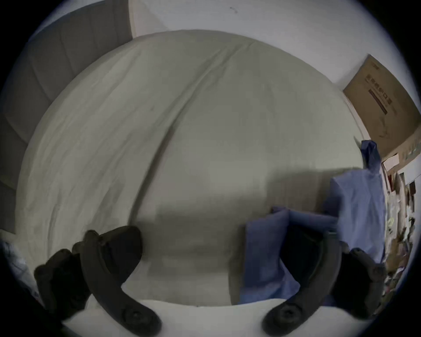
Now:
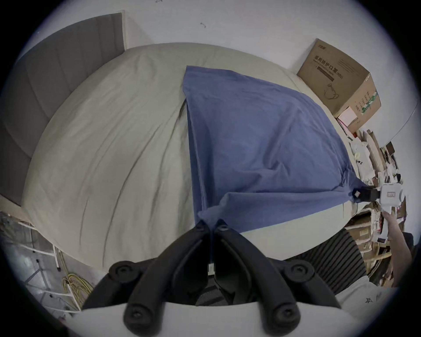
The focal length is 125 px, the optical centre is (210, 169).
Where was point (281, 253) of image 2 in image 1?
out of view
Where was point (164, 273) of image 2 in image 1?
on the gripper
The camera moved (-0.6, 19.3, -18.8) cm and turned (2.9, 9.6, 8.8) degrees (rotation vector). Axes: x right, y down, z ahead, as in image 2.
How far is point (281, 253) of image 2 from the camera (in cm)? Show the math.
Match in image 1: out of view, so can't triangulate
Estimated depth ≈ 15.0 cm
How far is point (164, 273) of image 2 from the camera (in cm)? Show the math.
Match in image 1: it moves with the camera, so can't triangulate
Estimated depth ≈ 4.3 cm
